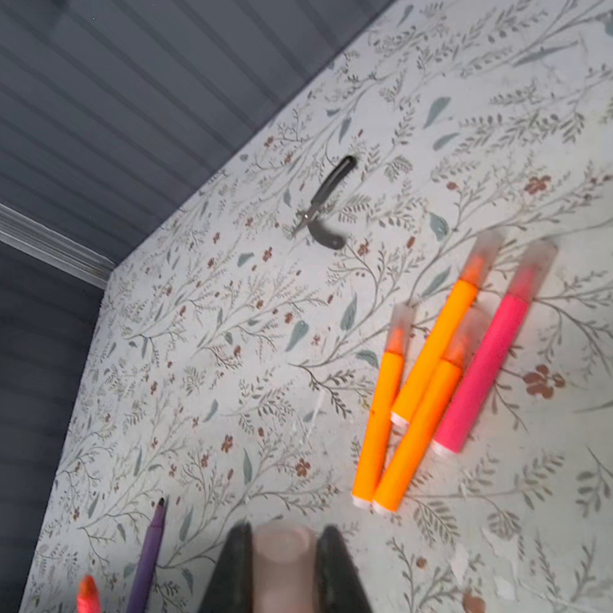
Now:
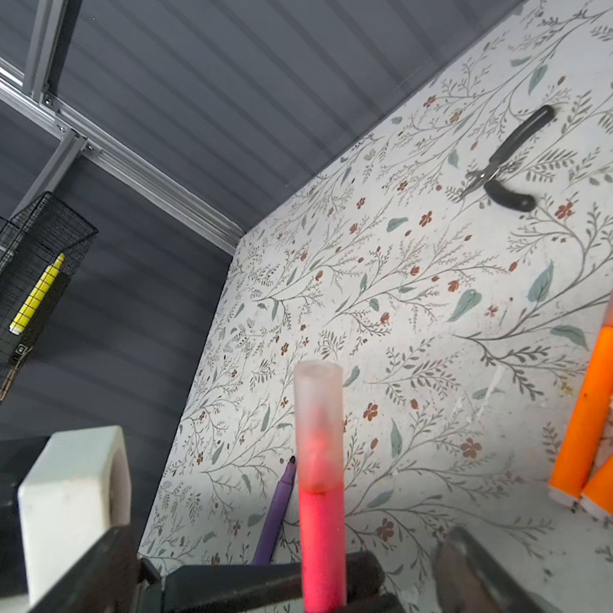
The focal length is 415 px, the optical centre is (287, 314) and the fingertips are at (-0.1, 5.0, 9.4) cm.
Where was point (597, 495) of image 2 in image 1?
[382, 497]
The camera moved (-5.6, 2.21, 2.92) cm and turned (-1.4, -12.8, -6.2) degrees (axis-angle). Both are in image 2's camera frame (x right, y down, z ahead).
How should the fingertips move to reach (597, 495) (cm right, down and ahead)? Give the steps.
Match in image 1: (382, 497)
Lens distortion: small
Without the rotation = (382, 497) rotated by (1.4, 12.8, 6.2) degrees = (463, 513)
Disparity in x = 463 - 597 = -134 px
Pixels from centre = 463 - 287 = 176 px
Depth = (focal length * move right - pixels from centre * move ahead) / disparity = (415 * (-5.6) - 176 * 2.92) / (-134) = (-2324 - 513.92) / (-134) = -2837.92 / (-134) = 21.2 cm
Right of the camera: about 15.9 cm
Down from the camera: about 8.6 cm
From the fingertips = (right, down, depth) - fingertips = (15.9, 8.6, 21.2) - (-0.1, 5.0, 9.4) = (16.0, 3.6, 11.8) cm
Is that point where the fingertips would close? no
